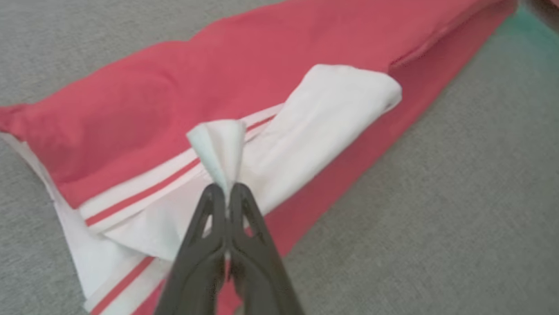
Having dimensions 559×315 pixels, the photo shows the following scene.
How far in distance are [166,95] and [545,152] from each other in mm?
287

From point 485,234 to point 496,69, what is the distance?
15.1cm

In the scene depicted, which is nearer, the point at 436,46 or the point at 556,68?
the point at 436,46

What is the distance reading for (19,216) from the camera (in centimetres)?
14.7

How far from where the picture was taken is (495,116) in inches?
11.08

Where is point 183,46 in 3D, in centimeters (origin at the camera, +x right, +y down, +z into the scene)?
(-5.4, -6.3, 18.7)

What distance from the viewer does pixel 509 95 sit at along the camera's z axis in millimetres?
299

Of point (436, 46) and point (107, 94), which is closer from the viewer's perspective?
point (107, 94)

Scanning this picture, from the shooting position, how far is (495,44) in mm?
324

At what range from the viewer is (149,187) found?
156 millimetres

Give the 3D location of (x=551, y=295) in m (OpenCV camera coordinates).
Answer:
(0.174, 0.089, 0.237)

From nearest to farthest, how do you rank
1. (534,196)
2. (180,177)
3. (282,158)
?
1. (282,158)
2. (180,177)
3. (534,196)

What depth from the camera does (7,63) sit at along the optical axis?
0.184 metres

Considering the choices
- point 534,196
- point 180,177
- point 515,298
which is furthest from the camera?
point 534,196

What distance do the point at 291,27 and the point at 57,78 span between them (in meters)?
0.149

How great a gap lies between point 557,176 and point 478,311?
140mm

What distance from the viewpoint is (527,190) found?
26.2 cm

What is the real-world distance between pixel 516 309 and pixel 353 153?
13.7 centimetres

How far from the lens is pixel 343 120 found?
150 millimetres

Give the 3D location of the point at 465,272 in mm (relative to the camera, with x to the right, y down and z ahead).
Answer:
(109, 69, 216)

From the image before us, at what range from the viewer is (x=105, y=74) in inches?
6.27

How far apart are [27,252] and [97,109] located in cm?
7.7
